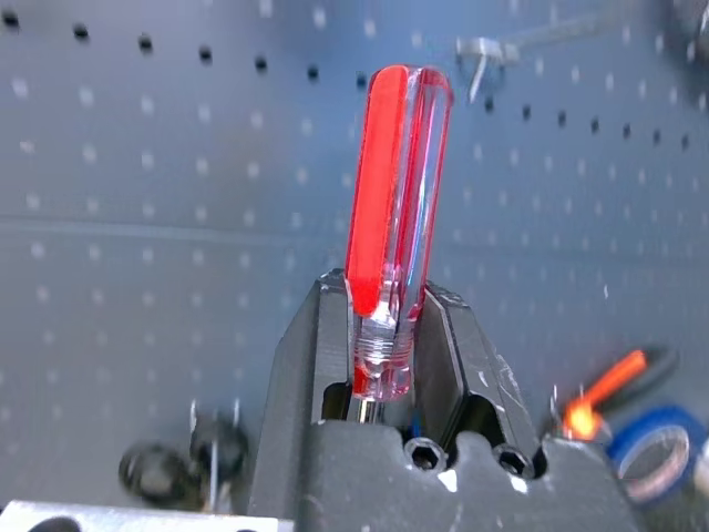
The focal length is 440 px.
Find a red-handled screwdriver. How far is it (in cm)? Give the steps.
Position in the image: (388, 223)
Edge pixels: (365, 400), (415, 67)
Size in pixels = sqrt((415 - 365)**2 + (400 - 67)**2) = 337 px
Real size ~ 8.5 cm
Depth = focal length * real size / size in pixels = 440 * 8.5 / 337 = 11.1 cm
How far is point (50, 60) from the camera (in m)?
0.19
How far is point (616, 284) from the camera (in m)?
0.29
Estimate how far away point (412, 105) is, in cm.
10.7
